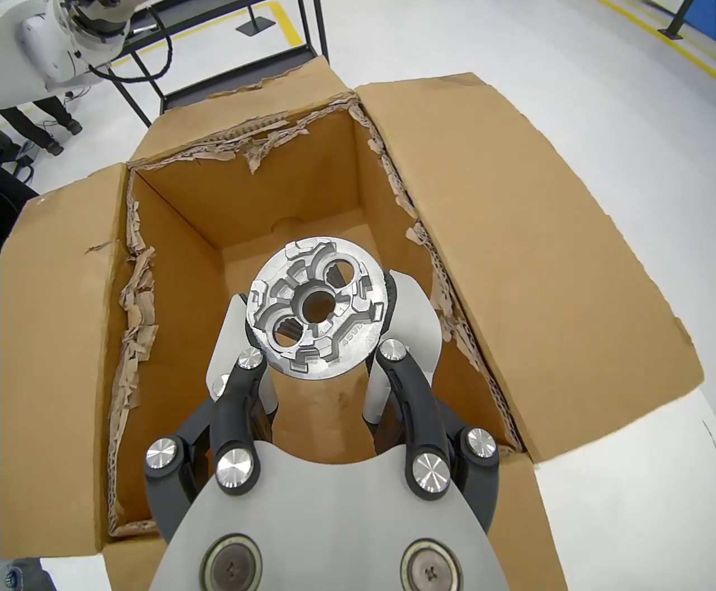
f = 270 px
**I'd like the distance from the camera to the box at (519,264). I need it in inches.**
6.1 inches

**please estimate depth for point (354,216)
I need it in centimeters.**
36.9 centimeters

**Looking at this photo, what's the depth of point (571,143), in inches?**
46.0 inches

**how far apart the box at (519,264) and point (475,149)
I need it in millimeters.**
98 millimeters

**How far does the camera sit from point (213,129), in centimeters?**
25.9 centimeters

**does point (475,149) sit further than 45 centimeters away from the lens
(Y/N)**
N

